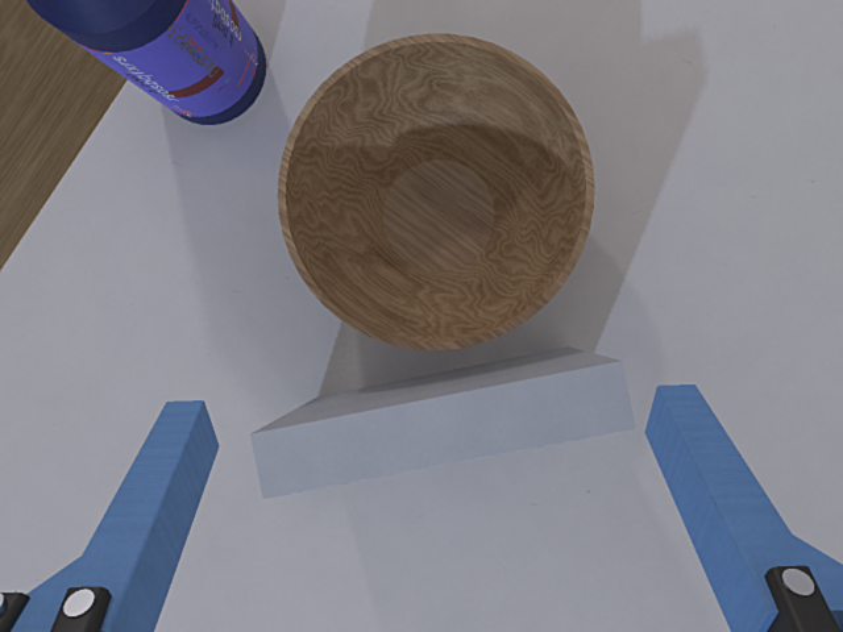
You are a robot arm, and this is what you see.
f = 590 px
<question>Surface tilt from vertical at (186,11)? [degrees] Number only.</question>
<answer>0</answer>
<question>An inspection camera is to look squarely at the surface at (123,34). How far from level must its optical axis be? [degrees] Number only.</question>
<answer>1</answer>
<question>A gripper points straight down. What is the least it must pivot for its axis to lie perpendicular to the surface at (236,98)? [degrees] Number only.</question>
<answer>90</answer>
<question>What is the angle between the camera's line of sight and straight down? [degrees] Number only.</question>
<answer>4</answer>
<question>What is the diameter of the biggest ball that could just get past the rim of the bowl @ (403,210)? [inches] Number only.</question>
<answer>5.5</answer>
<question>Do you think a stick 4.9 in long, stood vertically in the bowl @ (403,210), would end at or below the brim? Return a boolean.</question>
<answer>False</answer>
